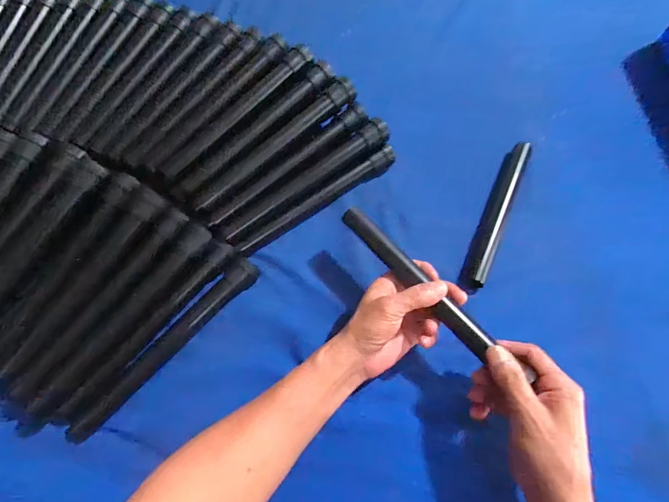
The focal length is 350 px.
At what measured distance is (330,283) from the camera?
1.431 ft

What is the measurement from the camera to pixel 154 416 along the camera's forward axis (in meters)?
0.391

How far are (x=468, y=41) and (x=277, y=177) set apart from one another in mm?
404

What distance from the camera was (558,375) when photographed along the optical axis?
1.030ft

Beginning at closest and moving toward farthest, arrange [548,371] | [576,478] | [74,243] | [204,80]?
[576,478]
[548,371]
[74,243]
[204,80]

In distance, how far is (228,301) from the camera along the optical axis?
43.1 cm

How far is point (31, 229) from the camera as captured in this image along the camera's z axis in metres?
0.399

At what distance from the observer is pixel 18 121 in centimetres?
45.5

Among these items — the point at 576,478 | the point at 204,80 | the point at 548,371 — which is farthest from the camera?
the point at 204,80

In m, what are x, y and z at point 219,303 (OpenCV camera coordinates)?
(-0.139, 0.063, 0.428)

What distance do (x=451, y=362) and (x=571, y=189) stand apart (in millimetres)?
428

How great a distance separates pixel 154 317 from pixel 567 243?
66.2cm

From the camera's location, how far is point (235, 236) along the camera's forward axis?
0.432 m

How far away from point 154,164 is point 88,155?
7.8 cm

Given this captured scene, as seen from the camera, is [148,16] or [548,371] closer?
[548,371]

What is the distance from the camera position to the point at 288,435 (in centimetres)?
33.5

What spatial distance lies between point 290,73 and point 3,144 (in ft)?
1.184

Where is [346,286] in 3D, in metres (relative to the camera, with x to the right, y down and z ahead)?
(0.014, 0.043, 0.433)

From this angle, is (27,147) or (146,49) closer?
(27,147)

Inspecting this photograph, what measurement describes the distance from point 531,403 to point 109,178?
49.2 cm

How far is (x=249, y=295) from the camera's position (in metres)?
0.435

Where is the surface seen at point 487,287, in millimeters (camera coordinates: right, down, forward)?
(330, 80, 763)
